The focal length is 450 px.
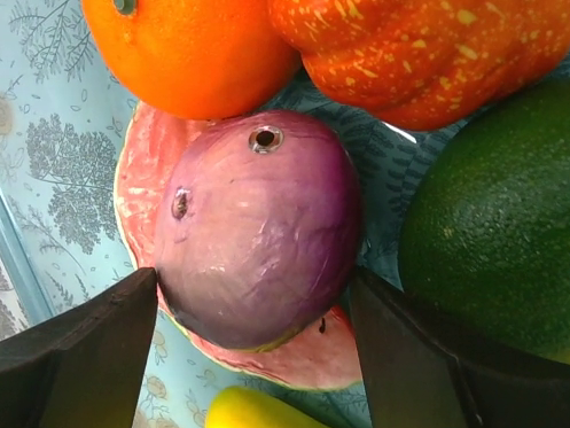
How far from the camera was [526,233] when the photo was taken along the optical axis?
9.6 centimetres

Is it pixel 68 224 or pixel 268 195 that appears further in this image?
pixel 68 224

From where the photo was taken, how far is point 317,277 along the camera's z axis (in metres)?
0.121

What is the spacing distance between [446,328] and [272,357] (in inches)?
3.95

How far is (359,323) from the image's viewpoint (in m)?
0.135

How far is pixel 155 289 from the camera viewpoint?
0.141 m

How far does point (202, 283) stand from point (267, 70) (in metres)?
0.064

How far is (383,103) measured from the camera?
0.103m

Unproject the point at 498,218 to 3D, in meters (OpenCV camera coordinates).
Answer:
(0.046, 0.001, 0.099)

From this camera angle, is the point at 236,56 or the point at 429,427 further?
the point at 236,56

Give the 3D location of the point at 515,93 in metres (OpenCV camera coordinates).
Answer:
(0.054, -0.028, 0.109)

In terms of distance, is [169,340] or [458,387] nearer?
[458,387]

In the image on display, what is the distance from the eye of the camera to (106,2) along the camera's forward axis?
121 mm

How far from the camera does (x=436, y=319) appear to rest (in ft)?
0.332

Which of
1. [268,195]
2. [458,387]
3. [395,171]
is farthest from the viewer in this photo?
[395,171]

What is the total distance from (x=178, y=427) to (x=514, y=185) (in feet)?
0.927

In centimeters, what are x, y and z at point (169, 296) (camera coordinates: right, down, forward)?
(-3.5, 2.5, 13.5)

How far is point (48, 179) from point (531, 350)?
0.284 m

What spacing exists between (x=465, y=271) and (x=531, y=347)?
0.022 m

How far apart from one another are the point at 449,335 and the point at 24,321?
1.261 ft

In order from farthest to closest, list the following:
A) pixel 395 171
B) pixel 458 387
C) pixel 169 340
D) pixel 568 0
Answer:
pixel 169 340 > pixel 395 171 > pixel 568 0 > pixel 458 387

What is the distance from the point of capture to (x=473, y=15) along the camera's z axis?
8.7 cm

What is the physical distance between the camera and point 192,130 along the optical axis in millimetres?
183
